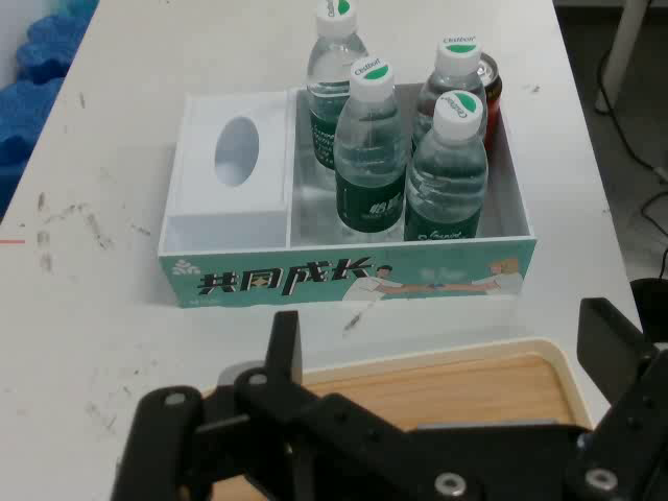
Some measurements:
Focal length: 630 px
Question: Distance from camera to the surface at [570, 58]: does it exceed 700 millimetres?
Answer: Yep.

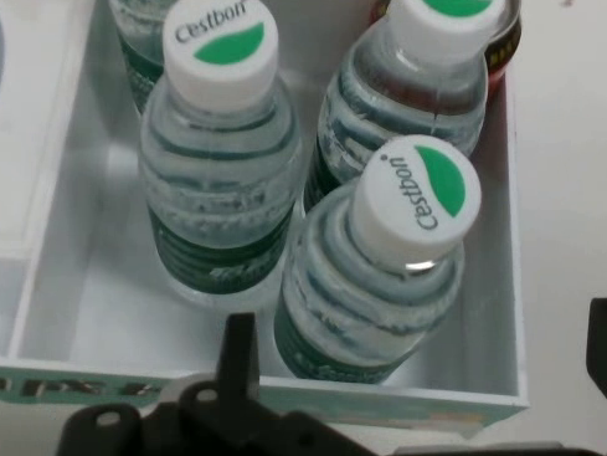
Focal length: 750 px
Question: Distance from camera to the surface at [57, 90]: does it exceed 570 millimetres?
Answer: Nope.

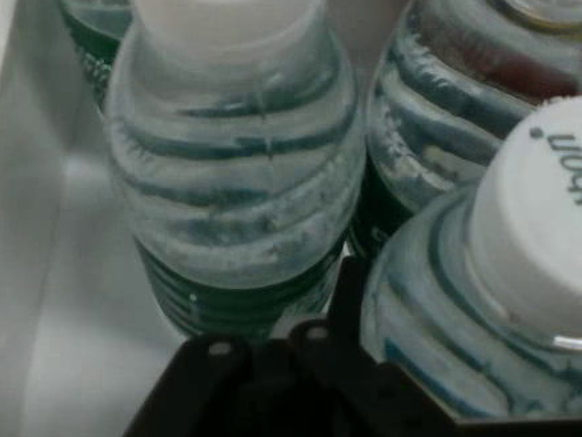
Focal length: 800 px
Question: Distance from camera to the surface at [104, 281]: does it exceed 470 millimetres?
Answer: Nope.

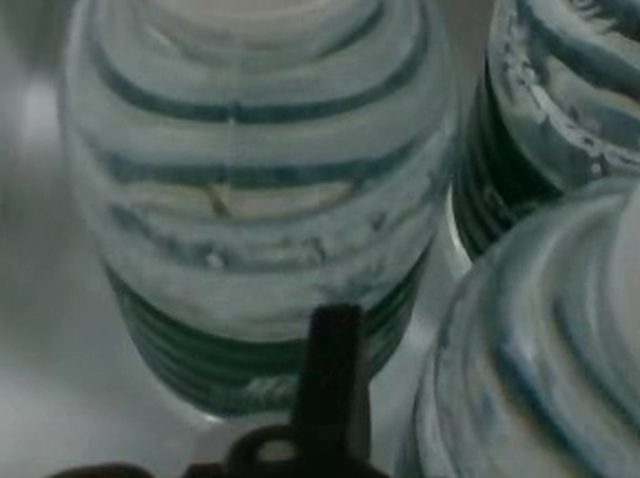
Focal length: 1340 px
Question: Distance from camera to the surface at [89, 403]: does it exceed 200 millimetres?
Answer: Yep.

